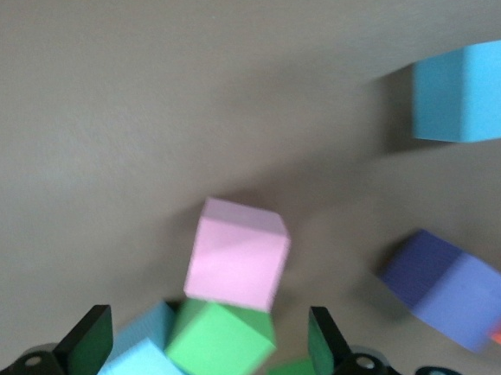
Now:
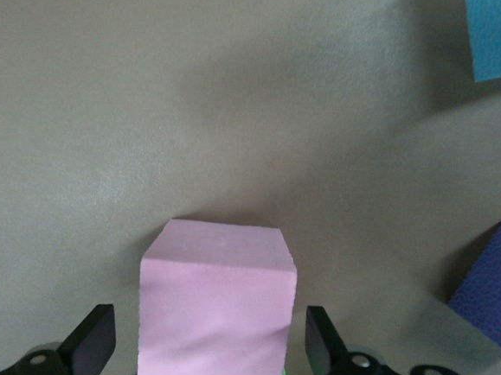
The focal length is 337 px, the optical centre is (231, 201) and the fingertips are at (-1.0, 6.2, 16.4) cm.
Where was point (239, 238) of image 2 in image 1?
[255, 215]
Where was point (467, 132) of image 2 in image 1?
[405, 169]
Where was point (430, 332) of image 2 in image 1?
[365, 295]
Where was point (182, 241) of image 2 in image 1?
[221, 211]
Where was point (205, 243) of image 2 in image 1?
[235, 215]
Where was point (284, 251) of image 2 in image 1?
[282, 226]
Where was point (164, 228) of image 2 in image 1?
[207, 202]
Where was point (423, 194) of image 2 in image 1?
[372, 204]
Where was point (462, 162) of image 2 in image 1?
[400, 187]
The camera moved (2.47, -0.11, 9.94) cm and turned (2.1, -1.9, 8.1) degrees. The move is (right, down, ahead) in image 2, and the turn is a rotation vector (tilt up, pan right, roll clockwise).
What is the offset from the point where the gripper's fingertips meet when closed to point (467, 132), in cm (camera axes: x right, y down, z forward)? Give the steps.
In image 1: (405, 169)
Lens distortion: small
Corrected for the turn = (405, 169) rotated by (-2.1, 1.9, -8.1) degrees = (413, 156)
Disparity in x = 413 - 467 = -54 px
Pixels from centre = 413 - 231 = 182 px
Depth = (focal length * move right - pixels from centre * move ahead) / disparity = (337 * 2.47 - 182 * 9.94) / (-54) = (832.39 - 1809.08) / (-54) = -976.69 / (-54) = 18.1 cm
Right of the camera ≈ 12.9 cm
Down from the camera ≈ -3.8 cm
Offset = (right, down, depth) - fingertips = (12.9, -3.8, 18.1) - (-1.0, 6.2, 16.4) = (13.9, -10.0, 1.7) cm
Between the fingers? no
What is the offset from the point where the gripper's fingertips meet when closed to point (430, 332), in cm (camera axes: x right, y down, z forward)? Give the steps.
In image 1: (365, 295)
Lens distortion: small
Corrected for the turn = (365, 295) rotated by (-2.1, 1.9, -8.1) degrees = (393, 289)
Disparity in y = 289 - 332 = -43 px
Pixels from centre = 289 - 201 = 88 px
Depth = (focal length * move down - pixels from centre * move ahead) / disparity = (337 * (-0.11) - 88 * 9.94) / (-43) = (-37.07 - 874.72) / (-43) = -911.79 / (-43) = 21.2 cm
Right of the camera ≈ 12.7 cm
Down from the camera ≈ 8.3 cm
Offset = (right, down, depth) - fingertips = (12.7, 8.3, 21.2) - (-1.0, 6.2, 16.4) = (13.7, 2.1, 4.8) cm
Between the fingers? no
